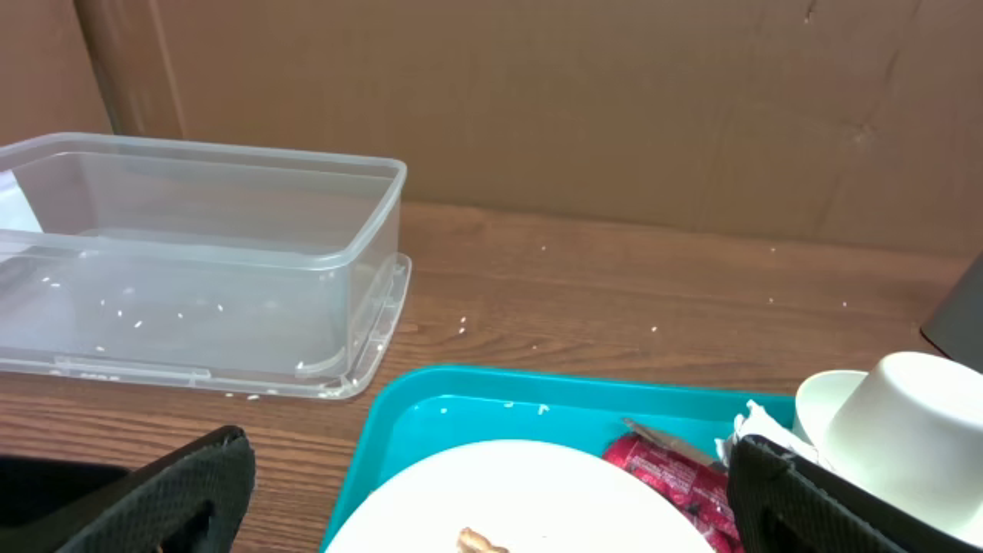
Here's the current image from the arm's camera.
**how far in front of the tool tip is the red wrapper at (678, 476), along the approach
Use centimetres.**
12.9 centimetres.

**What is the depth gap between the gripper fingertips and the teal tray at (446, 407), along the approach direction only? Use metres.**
0.186 metres.

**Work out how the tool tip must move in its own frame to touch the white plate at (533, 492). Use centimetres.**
Right by 2.2 centimetres, down by 14.4 centimetres, forward by 11.4 centimetres.

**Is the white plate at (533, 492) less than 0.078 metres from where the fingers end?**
No.

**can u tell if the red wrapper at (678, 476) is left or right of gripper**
Right.

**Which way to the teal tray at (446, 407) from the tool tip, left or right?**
Left.

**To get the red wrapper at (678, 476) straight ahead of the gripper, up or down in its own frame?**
Down.

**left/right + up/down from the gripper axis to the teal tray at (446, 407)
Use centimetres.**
Left by 3.0 centimetres, down by 14.8 centimetres.

